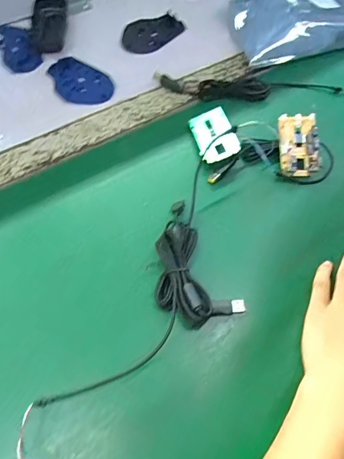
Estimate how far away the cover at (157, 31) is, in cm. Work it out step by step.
Opposite edges: (121, 42), (185, 26)
Real size ≈ 10.7 cm
Size in the image = √((185 - 121)² + (42 - 26)²) = 66 px
Focal length ≈ 350 px
Depth = focal length × real size / size in the image = 350 × 10.7 / 66 = 56.7 cm
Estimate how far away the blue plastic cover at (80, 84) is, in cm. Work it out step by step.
Opposite edges: (48, 69), (109, 99)
Real size ≈ 10.0 cm
Size in the image = √((109 - 48)² + (99 - 69)²) = 68 px
Depth = focal length × real size / size in the image = 350 × 10.0 / 68 = 51.5 cm
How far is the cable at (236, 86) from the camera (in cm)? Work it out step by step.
Opposite edges: (154, 79), (343, 90)
Real size ≈ 26.5 cm
Size in the image = √((343 - 154)² + (90 - 79)²) = 189 px
Depth = focal length × real size / size in the image = 350 × 26.5 / 189 = 49.1 cm
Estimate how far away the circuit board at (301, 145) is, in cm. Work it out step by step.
Opposite edges: (297, 113), (301, 177)
Real size ≈ 7.9 cm
Size in the image = √((301 - 297)² + (177 - 113)²) = 64 px
Depth = focal length × real size / size in the image = 350 × 7.9 / 64 = 43.2 cm
